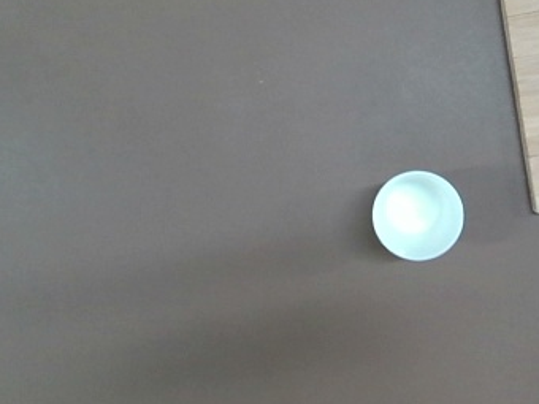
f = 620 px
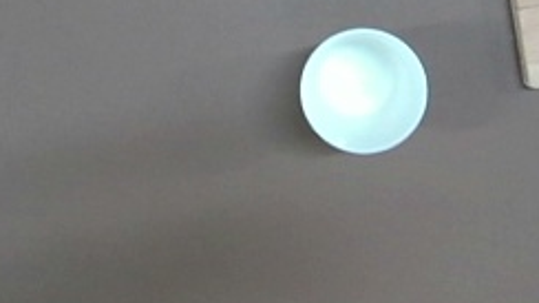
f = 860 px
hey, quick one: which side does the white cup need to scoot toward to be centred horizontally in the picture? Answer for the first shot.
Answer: Left
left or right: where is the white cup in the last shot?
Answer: Right
